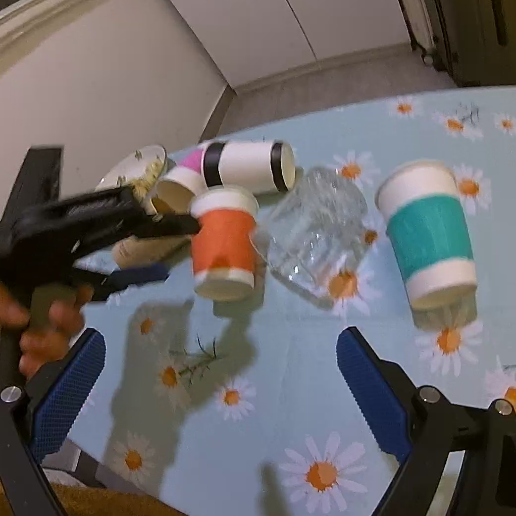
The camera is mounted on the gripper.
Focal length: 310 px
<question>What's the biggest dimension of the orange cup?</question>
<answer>4.3 inches</answer>
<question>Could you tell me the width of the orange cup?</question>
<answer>2.2 inches</answer>
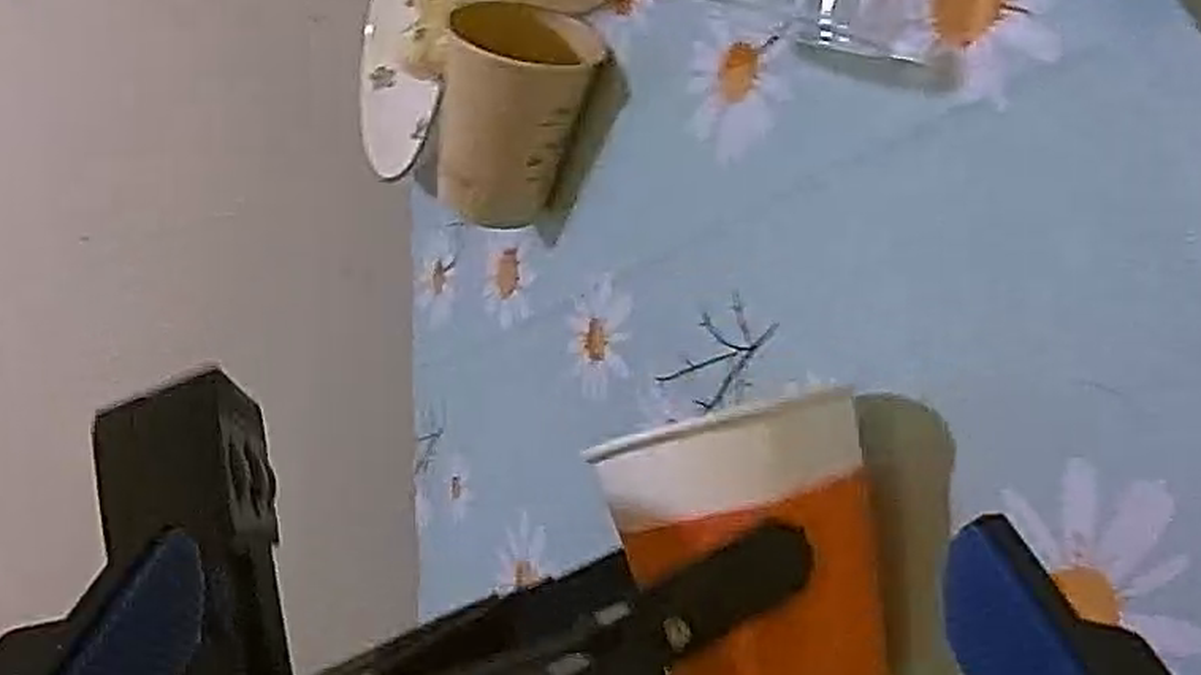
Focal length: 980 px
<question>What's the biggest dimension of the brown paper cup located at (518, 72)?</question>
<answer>3.9 inches</answer>
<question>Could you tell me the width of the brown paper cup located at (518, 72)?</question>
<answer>2.3 inches</answer>
